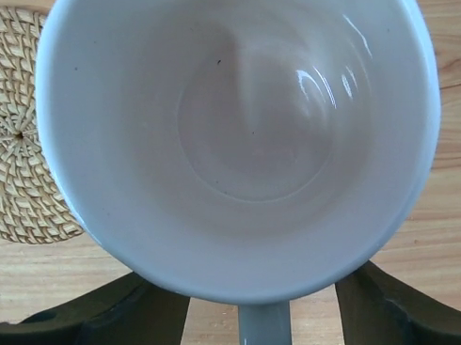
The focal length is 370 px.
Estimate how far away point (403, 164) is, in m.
0.085
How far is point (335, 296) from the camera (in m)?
0.191
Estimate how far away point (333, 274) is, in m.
0.084
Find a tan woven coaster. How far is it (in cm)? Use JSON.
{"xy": [23, 208], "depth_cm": 17.4}
